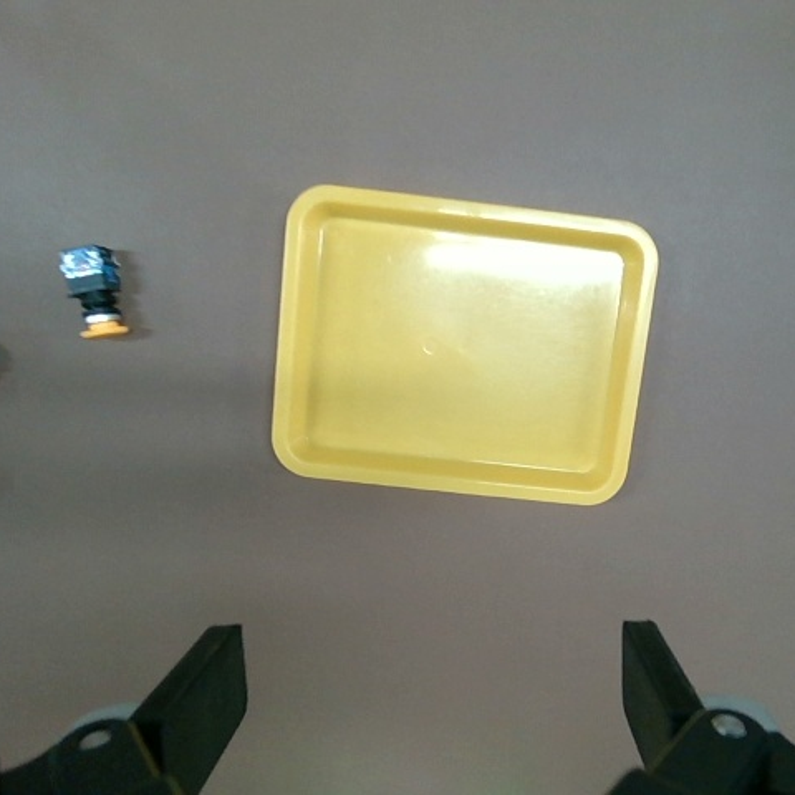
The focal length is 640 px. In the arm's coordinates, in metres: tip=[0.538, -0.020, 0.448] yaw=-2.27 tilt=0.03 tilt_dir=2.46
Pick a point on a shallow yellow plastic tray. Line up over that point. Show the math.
Shallow yellow plastic tray: pixel (448, 482)
Going straight down, the gripper lands at: (459, 394)
Gap right in the picture ≈ -0.012 m
Gap up in the picture ≈ -0.081 m
Picture right, in the arm's axes = (cos(yaw), sin(yaw)) = (cos(-2.27), sin(-2.27)) = (-0.644, -0.765)
Picture up, in the arm's axes = (-sin(yaw), cos(yaw)) = (0.765, -0.644)
Move = gap right × picture right + gap up × picture up = -0.012 × (-0.644, -0.765) + (-0.081) × (0.765, -0.644) = (-0.054, 0.061) m
Goal = tip + move = (0.538, -0.020) + (-0.054, 0.061) = (0.484, 0.041) m
Distance to move = √((-0.054)² + 0.061²) = 0.081 m
Lined up to begin with (within 0.02 m)? 0.081 ≥ 0.02, so no
